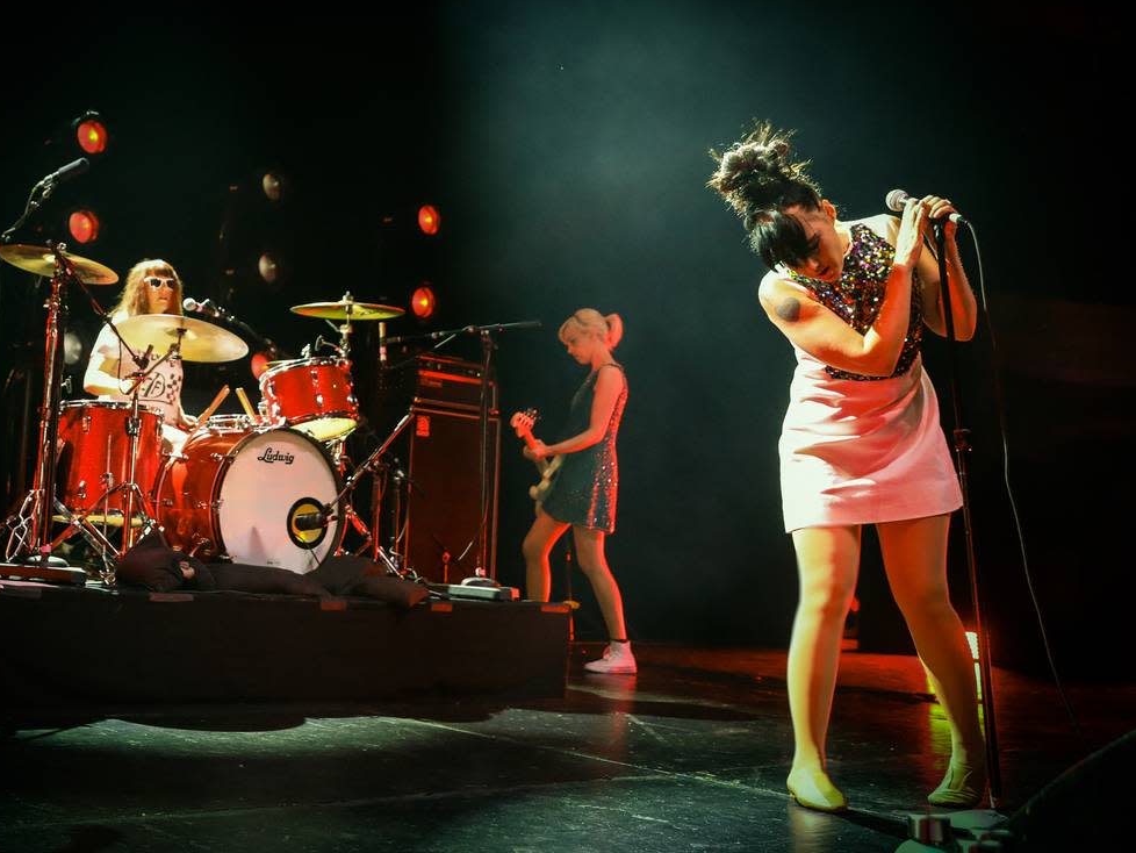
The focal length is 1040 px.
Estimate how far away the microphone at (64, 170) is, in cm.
469.5
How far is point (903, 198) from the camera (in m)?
2.72
